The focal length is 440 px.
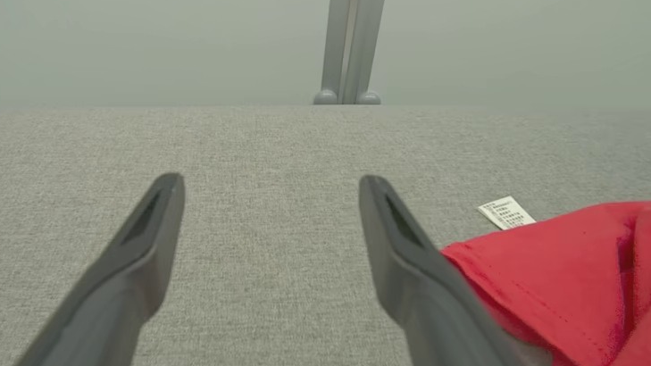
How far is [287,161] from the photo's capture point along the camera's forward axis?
30.5cm

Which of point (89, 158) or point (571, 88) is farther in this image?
point (571, 88)

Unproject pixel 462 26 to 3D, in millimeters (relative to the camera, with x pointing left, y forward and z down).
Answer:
(-206, 696, -241)

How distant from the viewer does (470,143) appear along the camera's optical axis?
35.6 centimetres

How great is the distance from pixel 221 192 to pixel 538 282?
0.174 metres

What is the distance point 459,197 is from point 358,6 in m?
0.454

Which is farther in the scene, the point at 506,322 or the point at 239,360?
the point at 506,322

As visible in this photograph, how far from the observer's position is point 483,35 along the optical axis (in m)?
0.712

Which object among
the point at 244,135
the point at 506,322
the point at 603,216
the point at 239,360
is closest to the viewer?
the point at 239,360

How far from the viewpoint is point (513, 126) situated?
39.5 cm

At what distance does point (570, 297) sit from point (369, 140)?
176 millimetres

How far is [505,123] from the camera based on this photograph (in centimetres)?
40.1

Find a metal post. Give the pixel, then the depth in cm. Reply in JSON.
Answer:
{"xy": [371, 11], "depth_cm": 65.8}

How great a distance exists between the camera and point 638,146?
383 millimetres

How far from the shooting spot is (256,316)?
0.659ft

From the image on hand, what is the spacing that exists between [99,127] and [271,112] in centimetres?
14.3

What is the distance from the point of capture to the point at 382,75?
72.3 cm

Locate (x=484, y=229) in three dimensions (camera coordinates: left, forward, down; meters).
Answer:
(-0.089, 0.266, 0.026)
